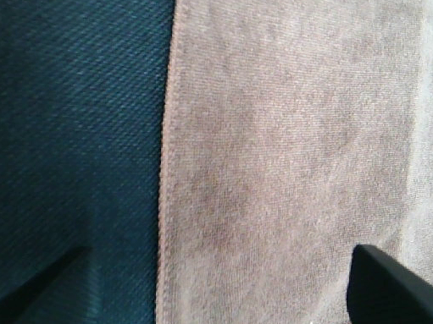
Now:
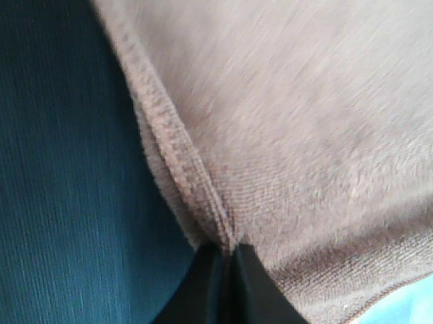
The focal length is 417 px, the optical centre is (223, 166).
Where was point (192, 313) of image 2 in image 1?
on the gripper
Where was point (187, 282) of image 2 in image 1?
on the gripper
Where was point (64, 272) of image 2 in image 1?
out of view
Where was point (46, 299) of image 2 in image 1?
out of view
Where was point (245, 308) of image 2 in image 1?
on the gripper
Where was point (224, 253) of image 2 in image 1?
on the gripper
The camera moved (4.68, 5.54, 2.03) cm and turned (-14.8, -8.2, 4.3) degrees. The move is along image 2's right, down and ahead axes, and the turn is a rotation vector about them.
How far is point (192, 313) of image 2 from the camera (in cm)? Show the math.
Same point in image 1: it moves with the camera, so can't triangulate
Depth by eye ~ 8.2 cm
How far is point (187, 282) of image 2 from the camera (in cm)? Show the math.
Same point in image 1: it moves with the camera, so can't triangulate
Depth by eye ~ 9.4 cm
